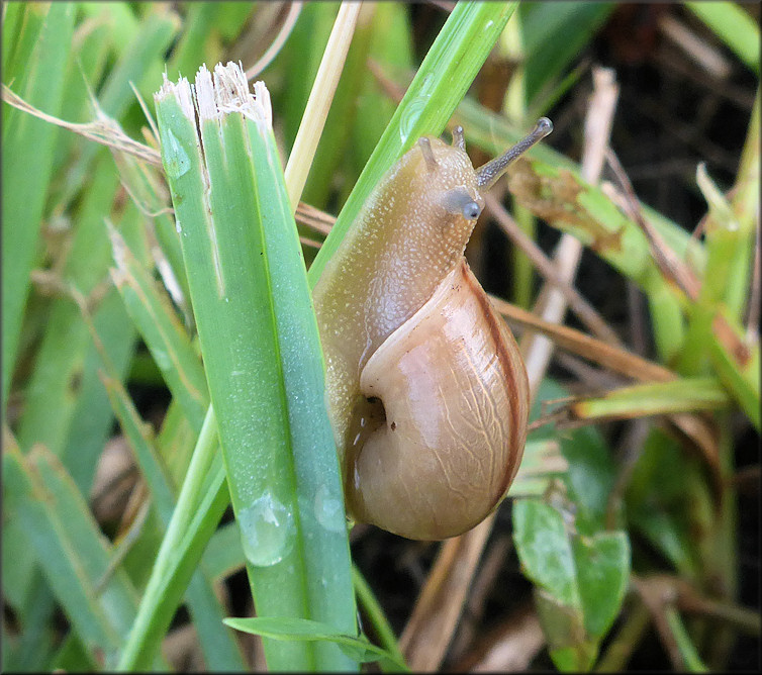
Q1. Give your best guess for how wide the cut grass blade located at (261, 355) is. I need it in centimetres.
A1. 0.5 cm

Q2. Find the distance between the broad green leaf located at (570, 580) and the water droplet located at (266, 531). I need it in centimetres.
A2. 2.4 cm

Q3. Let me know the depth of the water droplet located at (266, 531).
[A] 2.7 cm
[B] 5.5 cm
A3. [B] 5.5 cm

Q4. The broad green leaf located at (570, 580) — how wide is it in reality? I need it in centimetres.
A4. 0.6 cm

